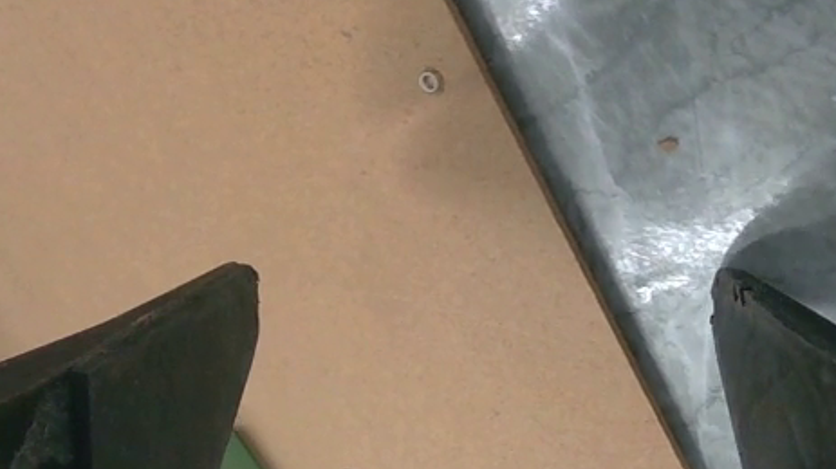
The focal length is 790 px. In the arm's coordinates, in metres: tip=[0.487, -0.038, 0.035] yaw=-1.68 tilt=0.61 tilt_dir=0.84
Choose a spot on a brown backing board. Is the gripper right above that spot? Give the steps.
Brown backing board: at (91, 13)
Where the gripper would land: (532, 229)
Gap right in the image: about -0.126 m
Gap up in the image: about 0.028 m
Image right, in the arm's axes = (cos(yaw), sin(yaw)) = (cos(-1.68), sin(-1.68)) = (-0.109, -0.994)
Image up, in the arm's axes = (-sin(yaw), cos(yaw)) = (0.994, -0.109)
Move = gap right * image right + gap up * image up = -0.126 * (-0.109, -0.994) + 0.028 * (0.994, -0.109) = (0.042, 0.122) m
Goal = tip + move = (0.487, -0.038) + (0.042, 0.122) = (0.529, 0.084) m
Distance to move = sqrt(0.042^2 + 0.122^2) = 0.129 m
Lined up (within 0.02 m)? 0.129 >= 0.02, so no
